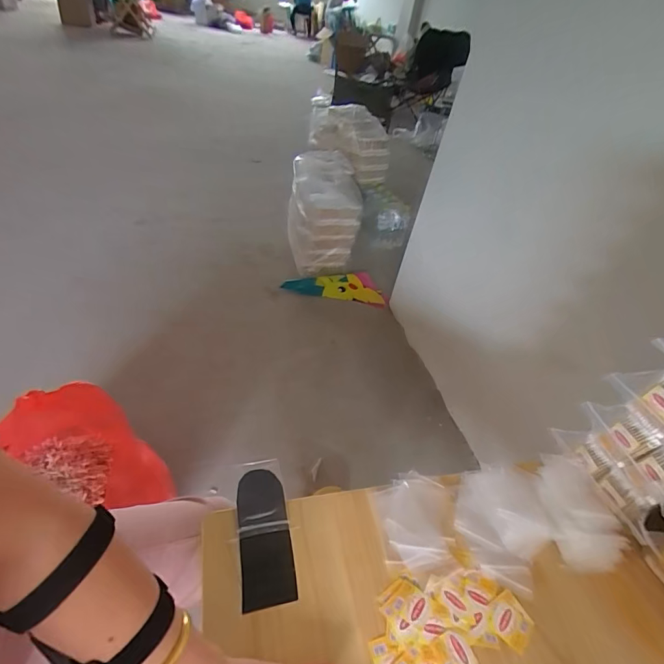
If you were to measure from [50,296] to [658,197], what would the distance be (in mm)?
1849

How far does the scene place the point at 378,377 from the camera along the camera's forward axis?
1.47 m

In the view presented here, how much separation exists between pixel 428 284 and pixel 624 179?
2.110 ft

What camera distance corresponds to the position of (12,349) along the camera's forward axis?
130.4 centimetres

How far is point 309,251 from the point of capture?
1.75m

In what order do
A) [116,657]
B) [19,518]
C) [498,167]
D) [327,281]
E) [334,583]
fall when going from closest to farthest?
[19,518] → [116,657] → [334,583] → [498,167] → [327,281]

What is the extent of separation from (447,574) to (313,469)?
2.257 feet

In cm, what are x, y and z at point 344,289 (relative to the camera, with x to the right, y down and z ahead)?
(5.3, -18.6, 177.0)

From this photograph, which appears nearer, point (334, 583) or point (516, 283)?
point (334, 583)

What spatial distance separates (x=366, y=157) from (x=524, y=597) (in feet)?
6.67

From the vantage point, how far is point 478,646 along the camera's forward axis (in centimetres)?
45.4

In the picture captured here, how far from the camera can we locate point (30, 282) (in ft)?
4.52

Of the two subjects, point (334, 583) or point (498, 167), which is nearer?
point (334, 583)

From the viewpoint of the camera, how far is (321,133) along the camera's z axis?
2.14 m

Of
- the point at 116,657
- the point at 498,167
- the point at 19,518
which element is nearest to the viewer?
the point at 19,518

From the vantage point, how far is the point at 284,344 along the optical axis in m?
1.51

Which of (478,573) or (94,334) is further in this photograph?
(94,334)

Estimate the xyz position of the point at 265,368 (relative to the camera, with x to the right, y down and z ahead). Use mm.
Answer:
(-239, 129, 1452)

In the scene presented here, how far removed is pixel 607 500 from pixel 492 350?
2.839 feet

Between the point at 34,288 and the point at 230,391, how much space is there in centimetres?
74.9

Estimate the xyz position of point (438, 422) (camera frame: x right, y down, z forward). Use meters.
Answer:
(0.350, 0.297, 1.325)

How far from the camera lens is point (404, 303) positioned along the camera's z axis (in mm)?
1579

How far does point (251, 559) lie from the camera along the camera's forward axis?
1.623 feet
